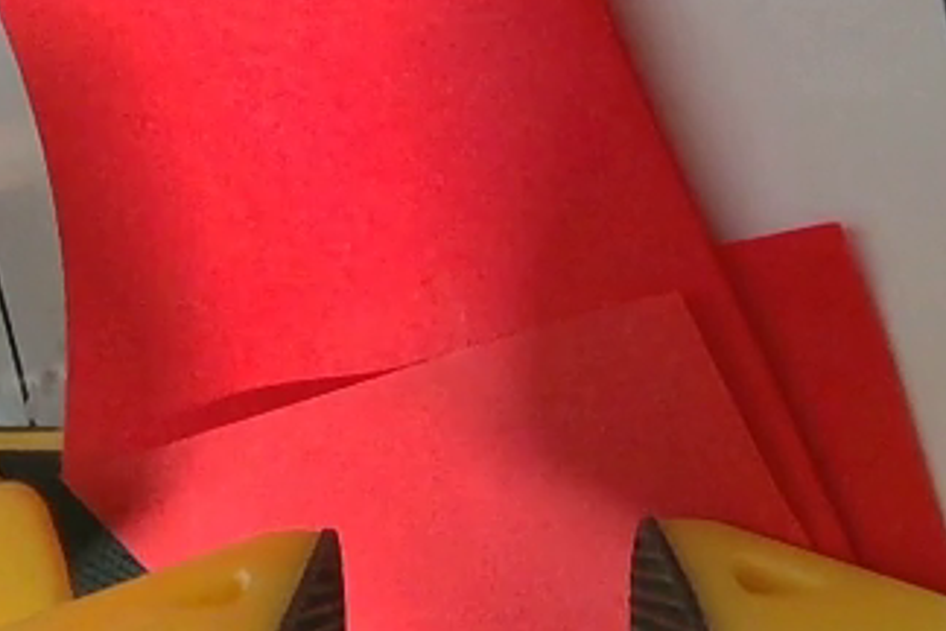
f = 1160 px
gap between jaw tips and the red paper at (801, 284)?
roughly 35 millimeters
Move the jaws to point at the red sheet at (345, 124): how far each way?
left by 14 millimeters, then up by 26 millimeters
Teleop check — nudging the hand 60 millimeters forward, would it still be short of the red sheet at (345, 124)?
no
